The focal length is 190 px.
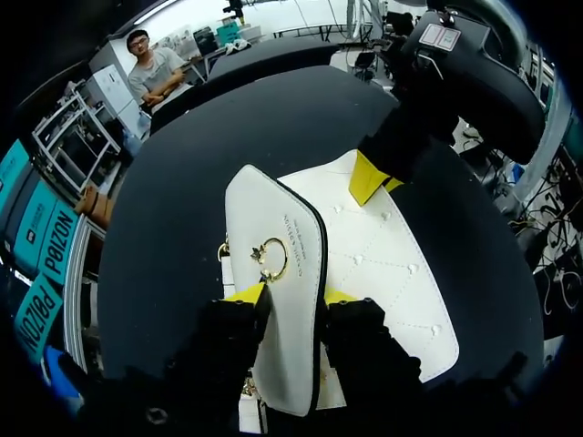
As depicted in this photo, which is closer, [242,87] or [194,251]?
[194,251]

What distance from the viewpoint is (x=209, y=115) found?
0.434 metres

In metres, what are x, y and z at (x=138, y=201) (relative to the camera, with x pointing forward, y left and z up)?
(0.314, 0.325, 0.032)

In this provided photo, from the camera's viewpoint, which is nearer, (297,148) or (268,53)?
(297,148)

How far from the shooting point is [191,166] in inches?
12.38

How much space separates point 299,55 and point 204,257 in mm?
1007

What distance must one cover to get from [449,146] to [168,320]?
1.532 ft

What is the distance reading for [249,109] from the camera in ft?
1.256

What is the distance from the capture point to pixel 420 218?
0.175 metres

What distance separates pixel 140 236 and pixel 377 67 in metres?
2.139

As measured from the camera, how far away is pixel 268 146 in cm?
28.7

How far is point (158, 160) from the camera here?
0.379 metres

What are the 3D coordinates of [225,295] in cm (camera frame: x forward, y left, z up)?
(17.7, 6.7, -8.0)

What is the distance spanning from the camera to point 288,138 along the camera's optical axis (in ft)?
0.938

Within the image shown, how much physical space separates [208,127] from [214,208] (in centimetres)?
26.0

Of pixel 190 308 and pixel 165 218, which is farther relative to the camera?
pixel 165 218

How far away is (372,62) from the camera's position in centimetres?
139.4
